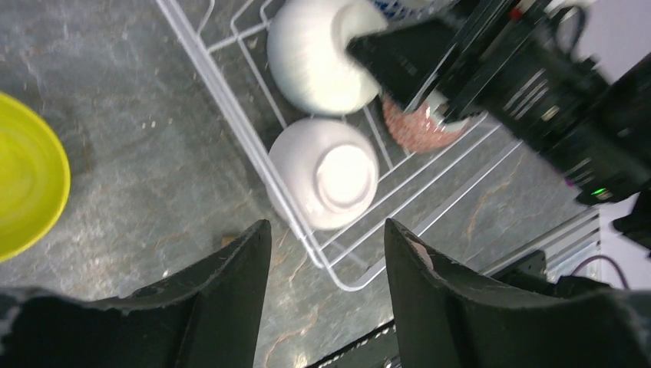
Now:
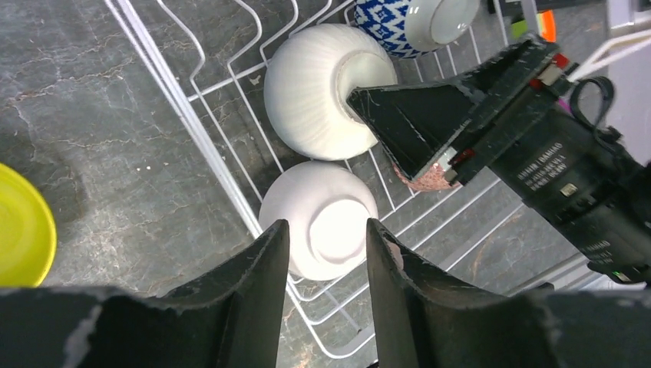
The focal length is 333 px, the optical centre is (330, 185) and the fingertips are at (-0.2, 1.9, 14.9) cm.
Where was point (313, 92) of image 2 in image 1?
[315, 40]
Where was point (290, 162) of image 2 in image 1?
[291, 120]
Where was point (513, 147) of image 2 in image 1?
[497, 79]
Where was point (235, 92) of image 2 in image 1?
[235, 52]
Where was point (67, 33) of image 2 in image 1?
out of view
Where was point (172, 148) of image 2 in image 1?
[175, 106]
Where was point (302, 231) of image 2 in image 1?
[308, 174]
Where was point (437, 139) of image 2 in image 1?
[427, 67]
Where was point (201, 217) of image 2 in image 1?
[205, 175]
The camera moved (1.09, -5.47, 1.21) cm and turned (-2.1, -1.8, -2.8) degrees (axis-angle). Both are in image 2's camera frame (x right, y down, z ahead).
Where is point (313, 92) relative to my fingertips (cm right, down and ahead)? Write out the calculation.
Same point in image 1: (315, 40)
Lens distortion: small
Corrected for the turn = (315, 40) rotated by (2.1, 1.8, 2.8) degrees = (333, 25)
Shift in y = 25 − 92 = -67 px
Pixels from centre = 25 − 185 = -160 px
Depth = (focal length × move down − pixels from centre × move ahead) / shift = (333 × (-5.47) − (-160) × 1.21) / (-67) = (-1821.51 − (-193.6)) / (-67) = -1627.91 / (-67) = 24.3 cm
Right of the camera = (x − centre x) × depth / focal length = (313 − 330) × 24.3 / 333 = -1.2 cm
Down from the camera = (y − centre y) × depth / focal length = (92 − 185) × 24.3 / 333 = -6.8 cm
Offset = (right, down, depth) − fingertips = (-1.2, -6.8, 24.3) − (-0.2, 1.9, 14.9) = (-1.0, -8.7, 9.4) cm
Between the fingers? no
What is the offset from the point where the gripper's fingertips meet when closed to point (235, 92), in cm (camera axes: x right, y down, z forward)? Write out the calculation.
Same point in image 1: (235, 52)
Lens distortion: small
Corrected for the turn = (235, 52) rotated by (2.1, 1.8, 2.8) degrees = (252, 35)
Shift in y = 35 − 92 = -57 px
Pixels from centre = 35 − 185 = -150 px
Depth = (focal length × move down − pixels from centre × move ahead) / shift = (333 × (-5.47) − (-150) × 1.21) / (-57) = (-1821.51 − (-181.5)) / (-57) = -1640.01 / (-57) = 28.8 cm
Right of the camera = (x − centre x) × depth / focal length = (235 − 330) × 28.8 / 333 = -8.2 cm
Down from the camera = (y − centre y) × depth / focal length = (92 − 185) × 28.8 / 333 = -8.0 cm
Offset = (right, down, depth) − fingertips = (-8.2, -8.0, 28.8) − (-0.2, 1.9, 14.9) = (-8.0, -9.9, 13.9) cm
Between the fingers? no
